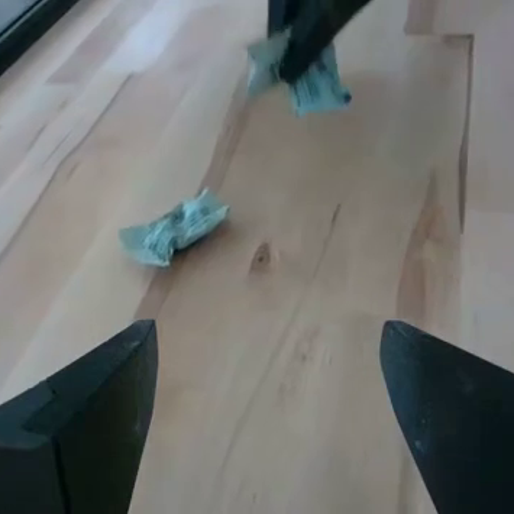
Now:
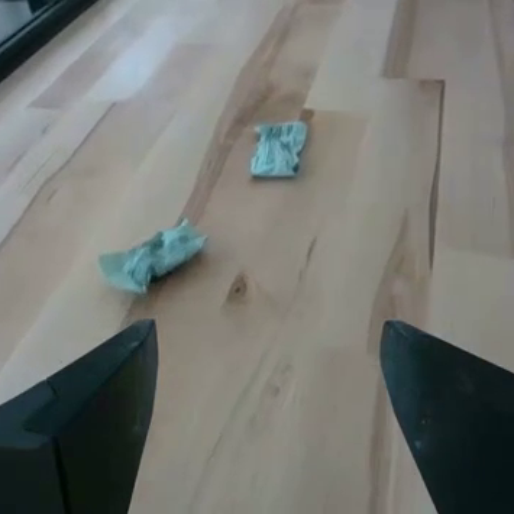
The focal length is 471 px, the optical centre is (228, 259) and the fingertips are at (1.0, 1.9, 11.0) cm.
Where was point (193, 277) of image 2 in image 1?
[216, 247]
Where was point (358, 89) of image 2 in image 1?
[381, 47]
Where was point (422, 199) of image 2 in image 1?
[450, 158]
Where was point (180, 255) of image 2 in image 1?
[201, 228]
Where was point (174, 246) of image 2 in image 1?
[195, 219]
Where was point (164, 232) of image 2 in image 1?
[185, 203]
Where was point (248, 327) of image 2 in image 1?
[272, 296]
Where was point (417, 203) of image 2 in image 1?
[446, 163]
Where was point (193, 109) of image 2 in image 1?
[210, 76]
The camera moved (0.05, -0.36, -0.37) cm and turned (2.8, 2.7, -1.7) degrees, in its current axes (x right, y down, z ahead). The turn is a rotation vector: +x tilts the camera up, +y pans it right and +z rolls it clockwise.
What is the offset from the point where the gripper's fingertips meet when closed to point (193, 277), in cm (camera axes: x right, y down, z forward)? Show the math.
Same point in image 1: (216, 247)
Lens distortion: small
Corrected for the turn = (216, 247) rotated by (-2.8, -2.7, 1.7) degrees = (194, 269)
Parallax in y = 269 - 277 = -8 px, too small to triangulate
Depth ~ 22.9 cm
Right of the camera = (x - centre x) * depth / focal length = (193 - 228) * 22.9 / 471 = -1.7 cm
Down from the camera = (y - centre y) * depth / focal length = (277 - 259) * 22.9 / 471 = 0.9 cm
From the fingertips = (right, down, depth) - fingertips = (-1.7, 0.9, 22.9) - (1.0, 1.9, 11.0) = (-2.7, -1.0, 11.9) cm
Is that point where the fingertips would close? no
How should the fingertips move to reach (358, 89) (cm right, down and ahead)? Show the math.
Same point in image 1: (381, 47)
Lens distortion: small
Corrected for the turn = (381, 47) rotated by (-2.8, -2.7, 1.7) degrees = (360, 81)
Parallax in y = 81 - 89 = -8 px, too small to triangulate
Depth ~ 31.9 cm
Right of the camera = (x - centre x) * depth / focal length = (358 - 228) * 31.9 / 471 = 8.8 cm
Down from the camera = (y - centre y) * depth / focal length = (89 - 259) * 31.9 / 471 = -11.5 cm
From the fingertips = (right, down, depth) - fingertips = (8.8, -11.5, 31.9) - (1.0, 1.9, 11.0) = (7.8, -13.4, 20.9) cm
Is that point where the fingertips would close? no
